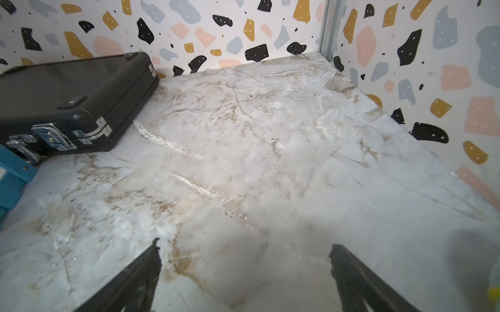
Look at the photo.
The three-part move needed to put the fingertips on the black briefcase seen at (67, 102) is 22.8 centimetres left, 4.4 centimetres up and 16.0 centimetres forward.
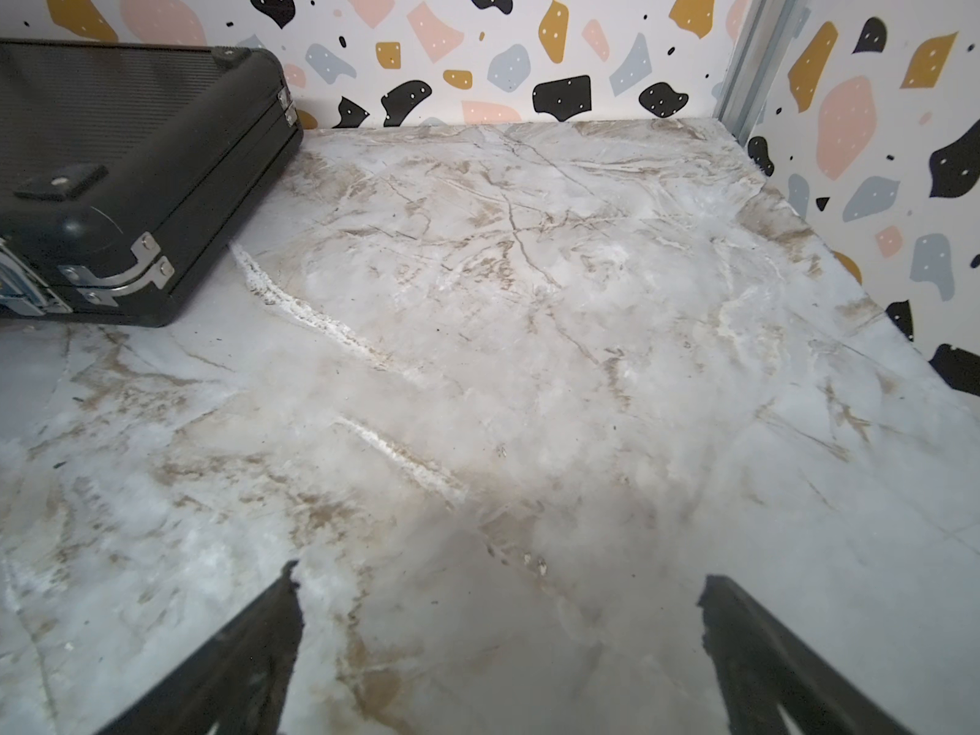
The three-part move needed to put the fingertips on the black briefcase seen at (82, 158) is 20.6 centimetres left, 8.2 centimetres up and 15.5 centimetres forward.
